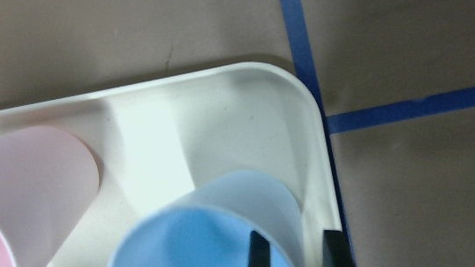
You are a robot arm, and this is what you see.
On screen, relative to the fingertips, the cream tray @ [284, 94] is higher.
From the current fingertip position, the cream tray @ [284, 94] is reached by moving 4 mm to the left, 57 mm up and 53 mm forward.
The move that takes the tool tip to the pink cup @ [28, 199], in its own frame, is 115 mm to the left, 16 mm up and 15 mm forward.
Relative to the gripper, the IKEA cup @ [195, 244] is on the left.
